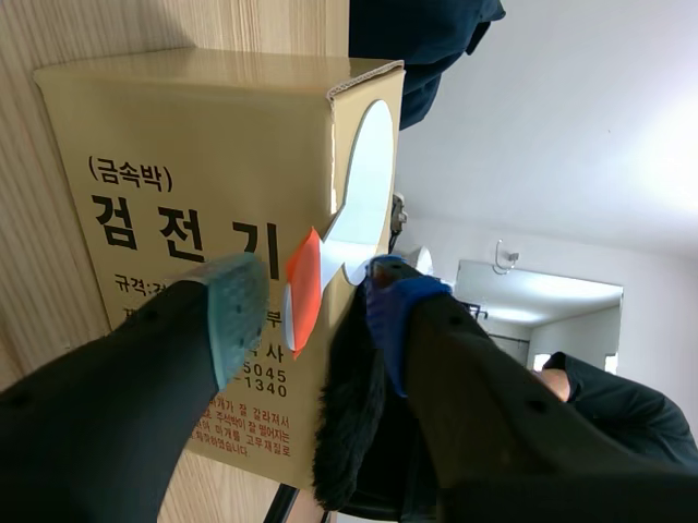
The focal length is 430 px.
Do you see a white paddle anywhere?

Yep

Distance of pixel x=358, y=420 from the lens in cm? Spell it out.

Eighteen centimetres

